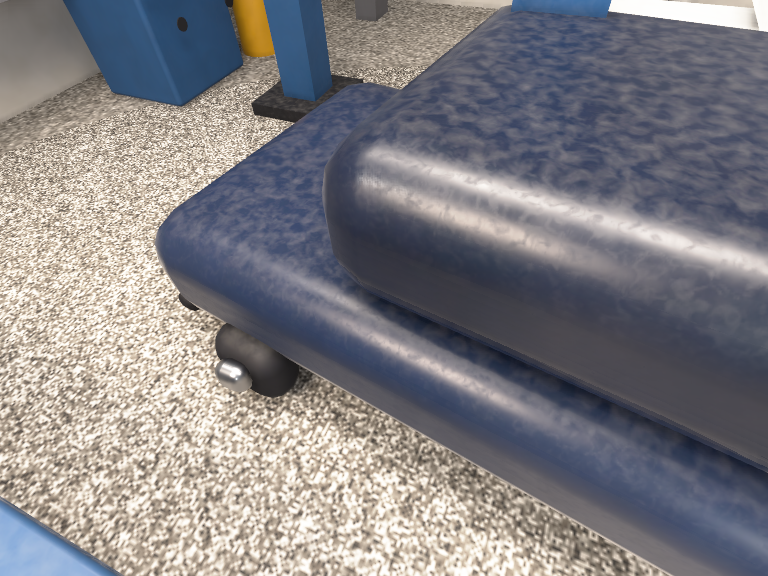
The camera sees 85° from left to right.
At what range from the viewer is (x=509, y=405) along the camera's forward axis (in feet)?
3.511

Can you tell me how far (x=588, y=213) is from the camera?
76.0cm

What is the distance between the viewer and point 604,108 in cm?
95.7

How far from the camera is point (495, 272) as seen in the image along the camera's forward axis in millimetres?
841

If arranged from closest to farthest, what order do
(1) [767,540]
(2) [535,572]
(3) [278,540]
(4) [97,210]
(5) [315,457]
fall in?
(1) [767,540] < (2) [535,572] < (3) [278,540] < (5) [315,457] < (4) [97,210]

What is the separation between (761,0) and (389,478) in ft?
10.516

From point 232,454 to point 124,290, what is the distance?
3.971 feet

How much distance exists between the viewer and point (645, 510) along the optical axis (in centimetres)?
95.9

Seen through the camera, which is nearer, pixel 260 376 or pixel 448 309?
pixel 448 309

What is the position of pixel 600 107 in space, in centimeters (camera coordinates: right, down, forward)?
(49.9, -41.6, 96.1)

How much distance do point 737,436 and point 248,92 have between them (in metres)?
4.128

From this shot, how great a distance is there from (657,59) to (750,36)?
33.7 cm

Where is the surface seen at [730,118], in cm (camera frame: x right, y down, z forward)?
(75.4, -36.9, 90.8)

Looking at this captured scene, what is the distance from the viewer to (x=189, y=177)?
2.973m

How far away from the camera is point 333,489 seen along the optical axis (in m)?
1.593

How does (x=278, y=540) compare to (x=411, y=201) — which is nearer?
(x=411, y=201)

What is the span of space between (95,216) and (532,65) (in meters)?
2.798

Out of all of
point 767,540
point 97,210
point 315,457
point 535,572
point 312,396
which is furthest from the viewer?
point 97,210

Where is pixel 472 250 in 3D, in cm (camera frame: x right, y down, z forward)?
(17.9, -7.6, 84.4)

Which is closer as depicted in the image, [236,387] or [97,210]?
[236,387]

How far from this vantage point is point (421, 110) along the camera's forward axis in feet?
3.233

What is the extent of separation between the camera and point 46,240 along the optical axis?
2594mm

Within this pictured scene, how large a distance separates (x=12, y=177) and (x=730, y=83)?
13.543 ft
